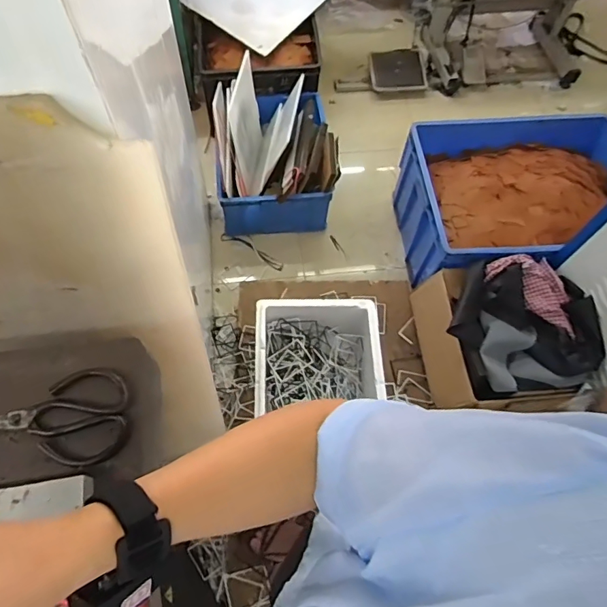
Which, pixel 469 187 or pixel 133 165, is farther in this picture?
pixel 469 187

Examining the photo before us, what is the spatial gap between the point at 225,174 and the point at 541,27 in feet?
5.945

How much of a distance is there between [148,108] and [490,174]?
1.171 meters

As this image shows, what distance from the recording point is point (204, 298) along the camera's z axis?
1.645 metres

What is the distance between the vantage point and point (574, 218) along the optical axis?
152.5cm

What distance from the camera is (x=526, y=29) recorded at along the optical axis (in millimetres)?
2291

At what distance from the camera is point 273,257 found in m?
1.758

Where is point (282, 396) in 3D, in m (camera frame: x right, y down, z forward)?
(-0.062, 0.252, 1.290)

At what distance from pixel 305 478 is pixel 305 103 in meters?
1.678

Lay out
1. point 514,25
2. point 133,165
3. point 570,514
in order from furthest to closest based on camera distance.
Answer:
point 514,25 > point 133,165 > point 570,514

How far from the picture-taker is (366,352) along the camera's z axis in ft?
4.414

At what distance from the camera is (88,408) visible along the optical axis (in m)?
0.500

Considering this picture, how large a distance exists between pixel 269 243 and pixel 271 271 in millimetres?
104

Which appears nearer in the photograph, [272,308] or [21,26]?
[21,26]

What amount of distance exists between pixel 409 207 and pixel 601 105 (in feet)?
4.716

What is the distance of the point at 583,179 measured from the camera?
160.4 cm

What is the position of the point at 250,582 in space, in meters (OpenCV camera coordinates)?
(-0.135, 0.692, 1.195)

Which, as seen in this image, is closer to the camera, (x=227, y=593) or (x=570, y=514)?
(x=570, y=514)

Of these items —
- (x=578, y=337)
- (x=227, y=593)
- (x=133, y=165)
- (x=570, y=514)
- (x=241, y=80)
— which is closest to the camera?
(x=570, y=514)

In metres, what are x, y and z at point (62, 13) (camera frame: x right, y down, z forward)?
(-0.230, -0.277, 0.415)

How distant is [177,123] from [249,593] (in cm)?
141.4

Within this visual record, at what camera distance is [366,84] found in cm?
208.8

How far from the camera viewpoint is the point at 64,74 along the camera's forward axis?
0.459m
